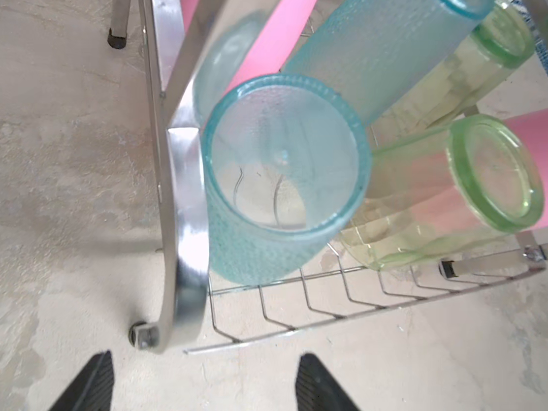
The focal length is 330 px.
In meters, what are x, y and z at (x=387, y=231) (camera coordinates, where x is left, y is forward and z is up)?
(-0.067, 0.227, -0.014)

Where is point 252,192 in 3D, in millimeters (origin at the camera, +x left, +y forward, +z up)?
(8, 106, 4)

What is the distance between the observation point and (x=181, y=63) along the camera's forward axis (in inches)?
3.66

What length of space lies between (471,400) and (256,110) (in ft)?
1.155

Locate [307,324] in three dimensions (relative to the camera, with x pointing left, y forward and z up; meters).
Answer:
(-0.023, 0.284, -0.089)

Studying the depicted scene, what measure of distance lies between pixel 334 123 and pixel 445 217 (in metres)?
0.115

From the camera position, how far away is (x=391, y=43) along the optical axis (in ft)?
0.668

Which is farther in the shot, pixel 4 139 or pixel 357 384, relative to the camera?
pixel 357 384

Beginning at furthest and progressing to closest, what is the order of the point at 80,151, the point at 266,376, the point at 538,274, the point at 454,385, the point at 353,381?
the point at 538,274, the point at 454,385, the point at 353,381, the point at 266,376, the point at 80,151

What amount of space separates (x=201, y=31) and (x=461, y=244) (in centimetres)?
18.9

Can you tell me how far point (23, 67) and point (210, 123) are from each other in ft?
0.703

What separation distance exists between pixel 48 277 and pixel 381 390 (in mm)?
273

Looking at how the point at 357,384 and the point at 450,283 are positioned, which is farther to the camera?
the point at 450,283

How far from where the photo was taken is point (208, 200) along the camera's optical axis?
10.4 cm

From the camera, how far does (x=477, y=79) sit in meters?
0.254

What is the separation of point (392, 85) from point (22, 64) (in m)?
0.268

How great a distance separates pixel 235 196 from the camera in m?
0.104

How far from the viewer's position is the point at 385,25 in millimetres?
198

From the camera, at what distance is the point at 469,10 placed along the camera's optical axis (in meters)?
0.192

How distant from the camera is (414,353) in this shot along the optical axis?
33.3cm

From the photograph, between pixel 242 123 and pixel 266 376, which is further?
pixel 266 376

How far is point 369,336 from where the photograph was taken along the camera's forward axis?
312 mm

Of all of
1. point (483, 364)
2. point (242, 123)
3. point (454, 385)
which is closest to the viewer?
point (242, 123)
